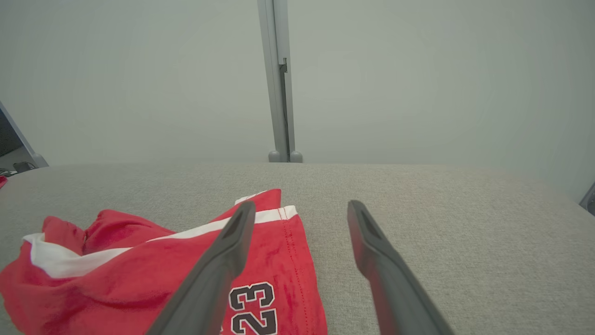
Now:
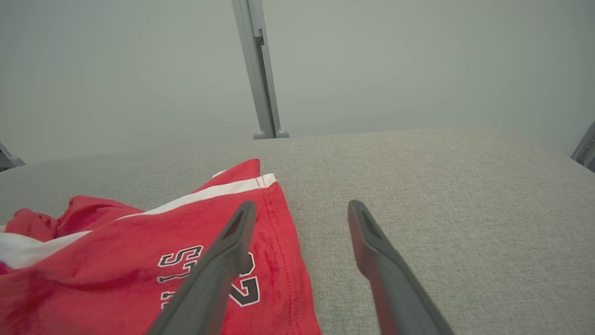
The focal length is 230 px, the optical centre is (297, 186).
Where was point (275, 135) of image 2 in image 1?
[289, 155]
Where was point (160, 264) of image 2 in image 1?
hidden
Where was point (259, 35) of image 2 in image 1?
[283, 63]
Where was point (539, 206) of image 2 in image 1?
[549, 257]
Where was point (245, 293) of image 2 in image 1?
[264, 324]
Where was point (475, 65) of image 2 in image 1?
[489, 104]
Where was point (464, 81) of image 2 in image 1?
[477, 118]
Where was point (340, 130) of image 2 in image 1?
[352, 155]
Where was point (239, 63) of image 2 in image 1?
[261, 87]
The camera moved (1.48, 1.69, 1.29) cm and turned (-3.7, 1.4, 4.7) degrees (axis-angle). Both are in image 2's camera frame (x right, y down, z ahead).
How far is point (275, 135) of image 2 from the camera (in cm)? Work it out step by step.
Same point in image 1: (289, 155)
Lens distortion: small
With the camera's turn undone = (289, 155) rotated by (3.7, -1.4, -4.7) degrees = (280, 141)
Disparity in y = 141 − 135 = 6 px, too small to triangulate
Depth ≈ 74.4 cm
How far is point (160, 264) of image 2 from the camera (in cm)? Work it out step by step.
Same point in image 1: hidden, so can't triangulate
Depth ≈ 14.8 cm
